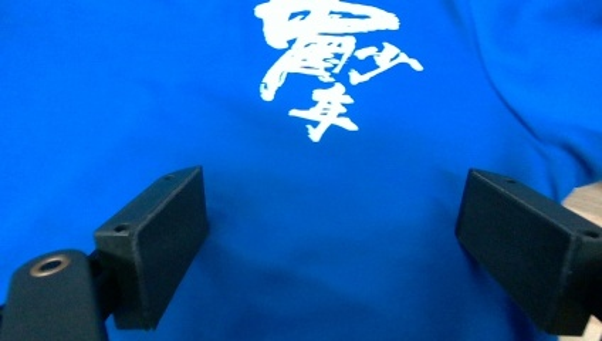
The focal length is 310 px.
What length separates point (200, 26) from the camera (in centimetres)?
14.2

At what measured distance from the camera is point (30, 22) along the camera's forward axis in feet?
0.473

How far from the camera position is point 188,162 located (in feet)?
0.331

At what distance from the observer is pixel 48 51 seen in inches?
5.41

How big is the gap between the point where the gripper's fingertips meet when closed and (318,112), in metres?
0.031

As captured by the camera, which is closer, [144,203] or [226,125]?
[144,203]

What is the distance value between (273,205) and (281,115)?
3.2cm

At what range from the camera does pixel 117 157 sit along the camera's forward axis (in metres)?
0.100

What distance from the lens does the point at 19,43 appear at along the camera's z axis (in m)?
0.139

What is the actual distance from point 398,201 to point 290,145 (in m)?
0.038

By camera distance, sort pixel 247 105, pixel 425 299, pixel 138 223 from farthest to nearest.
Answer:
pixel 247 105 → pixel 425 299 → pixel 138 223

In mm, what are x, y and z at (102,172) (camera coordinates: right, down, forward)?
(-63, 1, 99)

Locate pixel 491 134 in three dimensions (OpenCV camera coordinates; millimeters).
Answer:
(63, -12, 101)

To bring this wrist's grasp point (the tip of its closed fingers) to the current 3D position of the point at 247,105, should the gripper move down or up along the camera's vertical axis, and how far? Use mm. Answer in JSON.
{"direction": "up", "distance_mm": 29}

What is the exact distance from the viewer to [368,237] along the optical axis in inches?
3.61

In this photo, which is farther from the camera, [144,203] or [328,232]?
[328,232]

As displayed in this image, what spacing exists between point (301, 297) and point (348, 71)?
0.303 feet

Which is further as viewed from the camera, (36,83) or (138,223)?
(36,83)

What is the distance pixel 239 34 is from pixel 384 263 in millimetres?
115

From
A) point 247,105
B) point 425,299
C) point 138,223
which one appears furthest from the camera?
point 247,105

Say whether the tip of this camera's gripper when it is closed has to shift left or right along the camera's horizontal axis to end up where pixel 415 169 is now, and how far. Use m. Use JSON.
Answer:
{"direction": "right", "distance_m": 0.028}

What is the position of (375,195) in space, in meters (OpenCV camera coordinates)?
(0.023, 0.008, 0.096)

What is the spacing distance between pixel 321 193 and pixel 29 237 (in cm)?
8.8

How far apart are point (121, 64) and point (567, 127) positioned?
0.603 feet

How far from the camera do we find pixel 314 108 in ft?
0.404

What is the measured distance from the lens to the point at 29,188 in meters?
0.097

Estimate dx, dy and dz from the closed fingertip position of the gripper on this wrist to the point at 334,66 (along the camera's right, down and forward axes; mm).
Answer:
(6, -51, 21)
